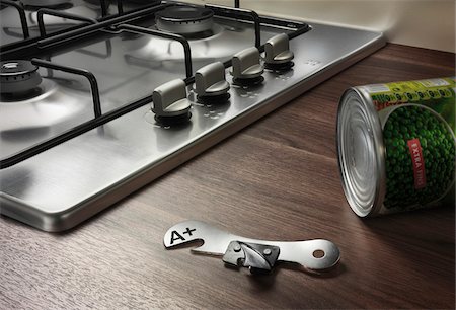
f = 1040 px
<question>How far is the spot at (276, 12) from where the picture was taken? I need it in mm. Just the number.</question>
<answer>1096</answer>
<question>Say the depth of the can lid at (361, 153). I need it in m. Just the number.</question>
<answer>0.683</answer>
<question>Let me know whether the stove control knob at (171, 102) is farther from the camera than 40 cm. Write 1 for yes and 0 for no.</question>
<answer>1</answer>
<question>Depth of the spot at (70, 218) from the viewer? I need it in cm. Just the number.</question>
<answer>68.2</answer>
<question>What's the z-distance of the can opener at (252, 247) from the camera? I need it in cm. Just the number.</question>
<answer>64.6</answer>
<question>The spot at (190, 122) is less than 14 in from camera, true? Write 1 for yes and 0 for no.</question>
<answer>0</answer>
